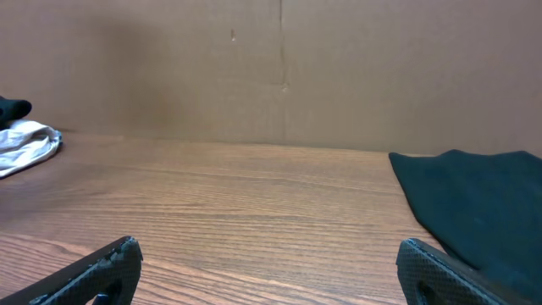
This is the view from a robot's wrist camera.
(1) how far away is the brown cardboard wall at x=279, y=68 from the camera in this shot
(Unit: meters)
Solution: 0.577 meters.
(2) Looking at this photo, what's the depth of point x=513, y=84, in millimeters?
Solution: That's 507 millimeters.
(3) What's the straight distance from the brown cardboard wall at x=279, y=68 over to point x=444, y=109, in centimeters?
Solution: roughly 34.4 centimeters
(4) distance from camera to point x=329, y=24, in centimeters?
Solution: About 52.1 centimeters from the camera.
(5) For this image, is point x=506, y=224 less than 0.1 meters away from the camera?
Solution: no
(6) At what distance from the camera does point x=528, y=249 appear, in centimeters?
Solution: I'd say 31.9 centimeters.
